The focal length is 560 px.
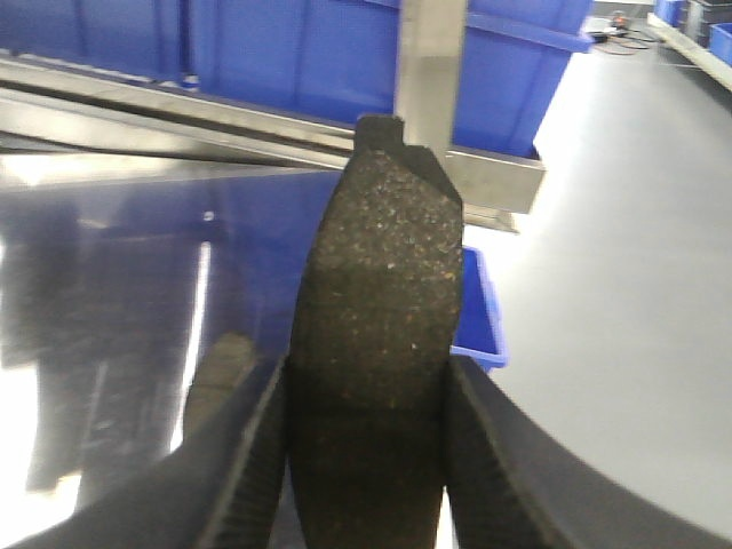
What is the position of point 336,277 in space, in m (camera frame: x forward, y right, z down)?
(0.117, -0.006, 0.004)

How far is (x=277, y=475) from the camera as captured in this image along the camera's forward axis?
0.107m

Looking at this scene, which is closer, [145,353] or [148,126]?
[145,353]

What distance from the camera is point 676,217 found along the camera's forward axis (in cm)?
212.6

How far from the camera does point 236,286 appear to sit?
476 millimetres

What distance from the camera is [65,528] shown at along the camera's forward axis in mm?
62

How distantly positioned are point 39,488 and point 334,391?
0.953ft

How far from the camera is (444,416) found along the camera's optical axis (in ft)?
0.378

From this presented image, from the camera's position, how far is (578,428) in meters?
1.347

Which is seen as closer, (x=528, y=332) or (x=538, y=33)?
(x=538, y=33)

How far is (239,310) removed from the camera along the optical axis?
451mm

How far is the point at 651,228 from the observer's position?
2064 millimetres

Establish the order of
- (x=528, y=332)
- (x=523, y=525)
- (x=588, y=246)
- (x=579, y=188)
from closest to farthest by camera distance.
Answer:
(x=523, y=525)
(x=528, y=332)
(x=588, y=246)
(x=579, y=188)

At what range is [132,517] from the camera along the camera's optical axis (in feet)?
0.212

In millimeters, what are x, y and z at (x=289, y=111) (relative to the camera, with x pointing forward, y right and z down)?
(688, -90, -176)

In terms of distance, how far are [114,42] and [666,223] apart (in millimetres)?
1978

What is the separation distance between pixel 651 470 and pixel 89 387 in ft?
4.150

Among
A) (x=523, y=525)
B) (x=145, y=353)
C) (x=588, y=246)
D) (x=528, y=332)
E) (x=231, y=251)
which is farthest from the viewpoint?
(x=588, y=246)

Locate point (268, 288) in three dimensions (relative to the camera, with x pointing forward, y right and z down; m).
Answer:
(0.475, -0.081, 0.028)

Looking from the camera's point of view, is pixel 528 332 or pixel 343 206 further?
pixel 528 332

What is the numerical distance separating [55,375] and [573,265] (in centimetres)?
173.3

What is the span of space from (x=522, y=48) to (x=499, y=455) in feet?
2.152

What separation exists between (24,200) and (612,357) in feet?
4.716
